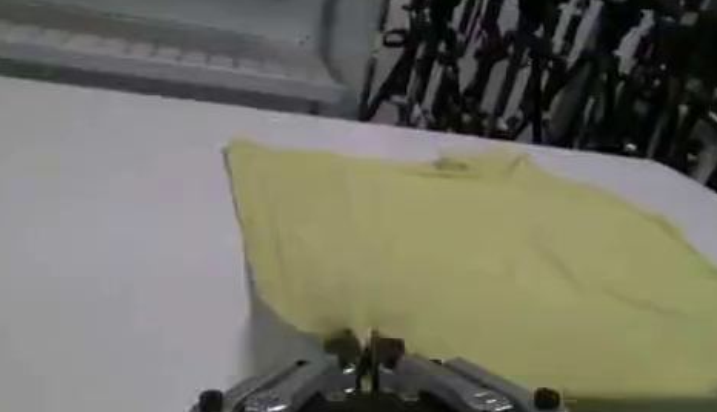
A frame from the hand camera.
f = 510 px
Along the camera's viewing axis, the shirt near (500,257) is 0.45m out.
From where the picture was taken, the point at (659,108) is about 1.55m away.
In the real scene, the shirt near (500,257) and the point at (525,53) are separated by 1.11m, point to point.
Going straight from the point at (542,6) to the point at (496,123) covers 0.31m.
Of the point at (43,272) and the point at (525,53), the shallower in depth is the point at (43,272).
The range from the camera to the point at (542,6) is 1.34m.
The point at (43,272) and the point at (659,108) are 1.69m apart.
